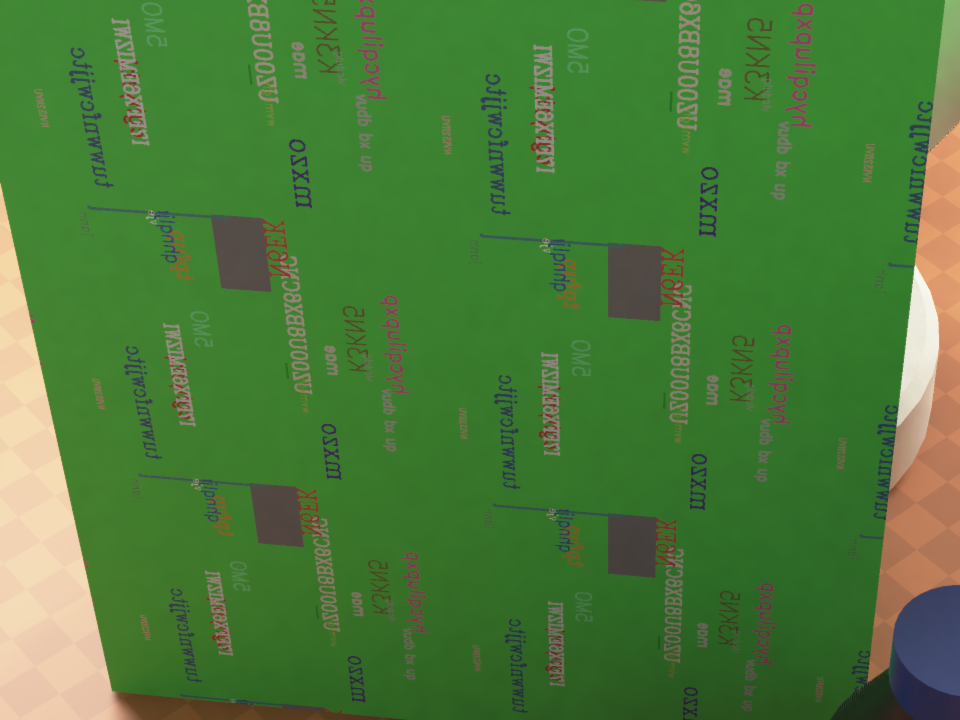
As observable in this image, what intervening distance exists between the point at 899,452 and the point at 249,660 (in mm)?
199

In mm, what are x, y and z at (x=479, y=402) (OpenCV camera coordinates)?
(0, 10, 619)

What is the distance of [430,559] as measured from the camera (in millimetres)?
663

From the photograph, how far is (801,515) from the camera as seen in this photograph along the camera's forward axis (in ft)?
2.071

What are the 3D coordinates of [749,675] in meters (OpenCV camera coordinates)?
(0.071, 0.083, 0.678)

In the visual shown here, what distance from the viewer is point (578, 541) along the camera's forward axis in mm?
650

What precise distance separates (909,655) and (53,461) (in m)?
0.332

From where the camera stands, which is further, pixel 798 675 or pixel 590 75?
pixel 798 675

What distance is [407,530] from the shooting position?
2.154ft

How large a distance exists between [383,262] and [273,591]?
12.7 centimetres

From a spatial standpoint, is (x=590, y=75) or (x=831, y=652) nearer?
(x=590, y=75)

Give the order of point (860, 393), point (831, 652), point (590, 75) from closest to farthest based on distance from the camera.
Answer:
1. point (590, 75)
2. point (860, 393)
3. point (831, 652)

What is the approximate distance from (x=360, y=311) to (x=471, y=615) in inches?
4.34

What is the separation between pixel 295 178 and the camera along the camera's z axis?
57.7 cm

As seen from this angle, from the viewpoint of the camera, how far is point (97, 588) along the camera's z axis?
0.692m

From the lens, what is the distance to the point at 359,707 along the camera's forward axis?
712 mm

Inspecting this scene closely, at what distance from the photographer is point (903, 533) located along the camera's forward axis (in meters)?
0.756

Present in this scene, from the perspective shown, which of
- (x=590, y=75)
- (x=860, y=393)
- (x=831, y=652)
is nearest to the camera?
(x=590, y=75)

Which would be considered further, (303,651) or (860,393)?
(303,651)

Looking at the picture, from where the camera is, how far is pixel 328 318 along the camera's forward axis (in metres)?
0.606

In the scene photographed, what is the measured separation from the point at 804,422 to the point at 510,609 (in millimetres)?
107

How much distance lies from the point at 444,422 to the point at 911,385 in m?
0.182

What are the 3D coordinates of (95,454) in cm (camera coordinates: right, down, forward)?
(-9.7, 2.4, 65.3)
